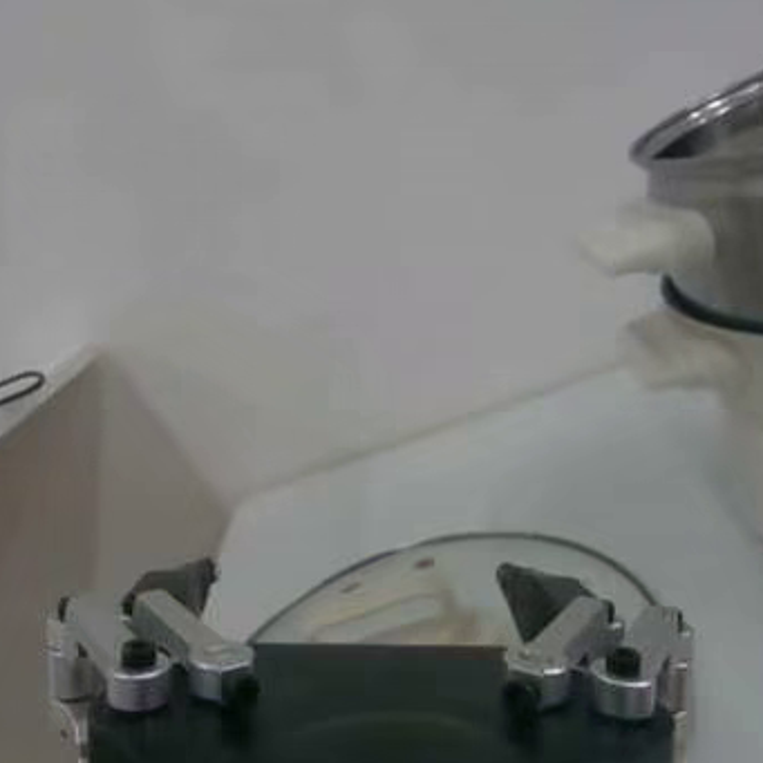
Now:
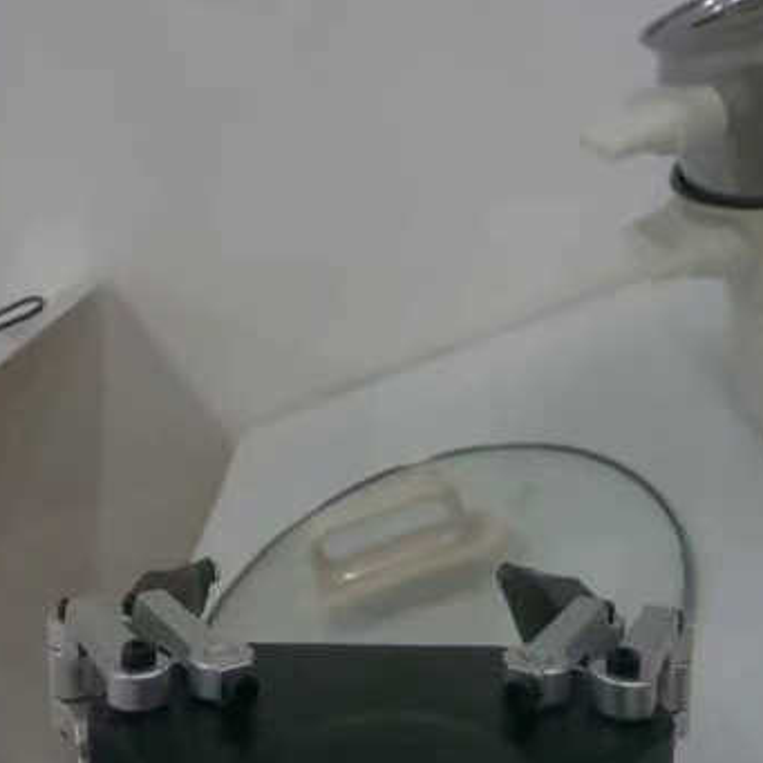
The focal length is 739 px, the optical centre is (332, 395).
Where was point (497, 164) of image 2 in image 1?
[494, 247]
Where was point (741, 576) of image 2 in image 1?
[735, 689]
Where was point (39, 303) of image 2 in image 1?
[37, 378]
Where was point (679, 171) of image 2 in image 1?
[669, 280]
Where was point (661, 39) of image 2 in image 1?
[649, 156]
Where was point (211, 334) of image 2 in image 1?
[208, 405]
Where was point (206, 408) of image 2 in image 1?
[202, 477]
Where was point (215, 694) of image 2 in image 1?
on the gripper
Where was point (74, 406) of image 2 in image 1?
[70, 472]
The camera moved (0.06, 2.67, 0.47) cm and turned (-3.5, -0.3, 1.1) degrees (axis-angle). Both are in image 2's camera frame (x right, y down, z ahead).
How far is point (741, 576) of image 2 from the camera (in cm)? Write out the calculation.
Match in image 1: (735, 689)
Lens distortion: small
Corrected for the turn = (735, 689) rotated by (3.5, 0.3, -1.1) degrees = (736, 631)
Disparity in y = 631 − 576 = 55 px
Pixels from centre = 631 − 395 = 236 px
Depth = (focal length × move down − pixels from centre × move ahead) / disparity = (739 × 2.67 − 236 × 0.47) / 55 = (1973.13 − 110.92) / 55 = 1862.21 / 55 = 33.9 cm
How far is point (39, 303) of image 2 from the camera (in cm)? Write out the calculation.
Match in image 1: (37, 378)
Lens distortion: small
Corrected for the turn = (37, 378) rotated by (3.5, 0.3, -1.1) degrees = (40, 338)
Disparity in y = 338 − 303 = 35 px
Pixels from centre = 338 − 395 = -57 px
Depth = (focal length × move down − pixels from centre × move ahead) / disparity = (739 × 2.67 − (-57) × 0.47) / 35 = (1973.13 − (-26.79)) / 35 = 1999.92 / 35 = 57.1 cm
